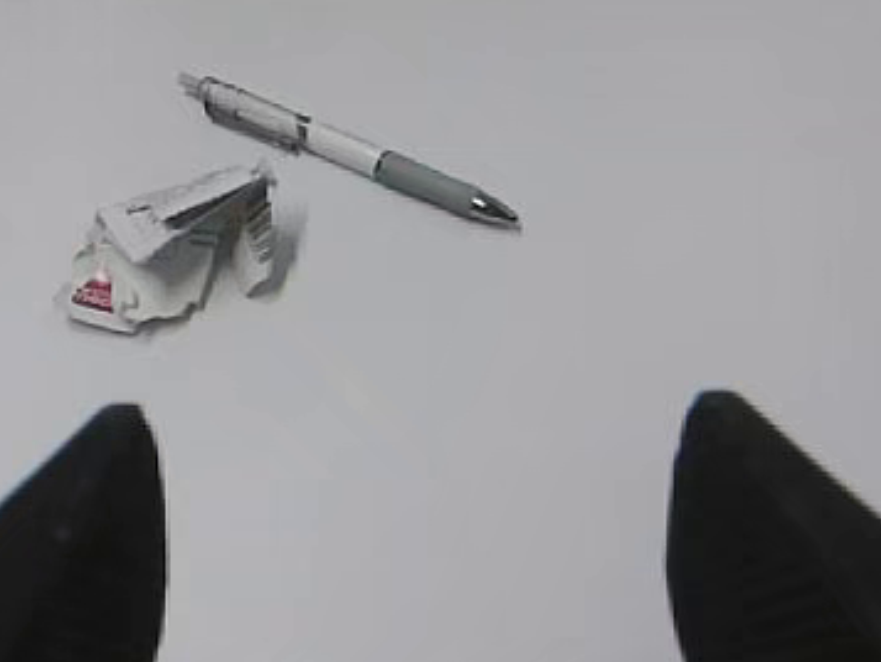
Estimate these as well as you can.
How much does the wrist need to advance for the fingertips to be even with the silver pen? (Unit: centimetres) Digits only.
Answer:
31.3
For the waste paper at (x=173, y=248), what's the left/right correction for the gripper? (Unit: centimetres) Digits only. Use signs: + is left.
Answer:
7.7
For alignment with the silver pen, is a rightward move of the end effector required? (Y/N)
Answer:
N
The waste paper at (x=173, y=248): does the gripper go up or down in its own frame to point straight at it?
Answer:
down
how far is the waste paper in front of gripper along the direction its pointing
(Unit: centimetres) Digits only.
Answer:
26.8
